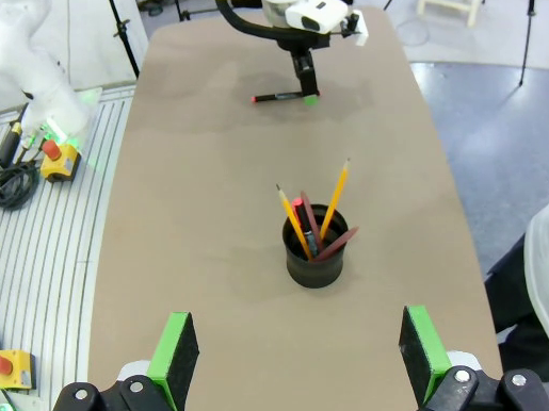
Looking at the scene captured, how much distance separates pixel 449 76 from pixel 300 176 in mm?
1879

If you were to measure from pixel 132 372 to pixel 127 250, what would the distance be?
1.734 ft

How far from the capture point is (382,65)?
773 mm

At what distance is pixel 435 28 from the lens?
2.32m

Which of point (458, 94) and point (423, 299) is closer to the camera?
point (423, 299)

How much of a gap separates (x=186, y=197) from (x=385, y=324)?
1.231 ft

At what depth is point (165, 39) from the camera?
0.89 metres

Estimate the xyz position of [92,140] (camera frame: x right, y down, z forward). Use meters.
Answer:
(-0.471, -0.169, 0.916)

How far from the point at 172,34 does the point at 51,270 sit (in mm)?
633

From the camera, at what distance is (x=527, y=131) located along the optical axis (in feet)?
5.95

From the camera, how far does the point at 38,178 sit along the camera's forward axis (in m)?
0.87

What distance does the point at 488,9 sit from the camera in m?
2.46

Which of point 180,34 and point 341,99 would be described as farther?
point 180,34

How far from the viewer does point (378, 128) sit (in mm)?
681

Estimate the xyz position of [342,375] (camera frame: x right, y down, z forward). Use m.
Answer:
(0.089, 0.225, 0.474)

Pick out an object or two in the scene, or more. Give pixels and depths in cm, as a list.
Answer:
- cup (313, 259): 46.3 cm

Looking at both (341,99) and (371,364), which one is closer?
(371,364)

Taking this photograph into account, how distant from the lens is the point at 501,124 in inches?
72.80
